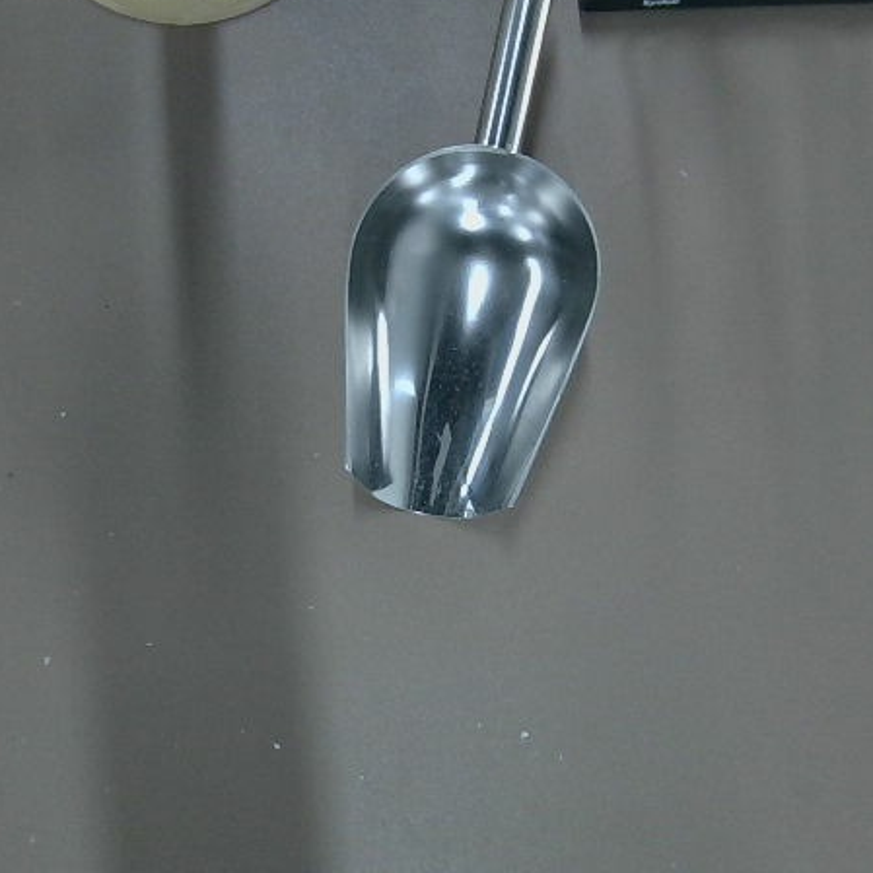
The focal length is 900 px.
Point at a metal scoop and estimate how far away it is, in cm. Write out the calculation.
Location: (475, 249)
Edge pixels: (358, 229), (592, 229)
Span in pixels = 592 - 358 = 234 px
Physical span ≈ 8.9 cm
Distance = focal length · physical span / span in pixels = 900 · 8.9 / 234 = 34.2 cm
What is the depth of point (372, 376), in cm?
35.7
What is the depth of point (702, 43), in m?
0.386
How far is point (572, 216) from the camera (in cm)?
33.7
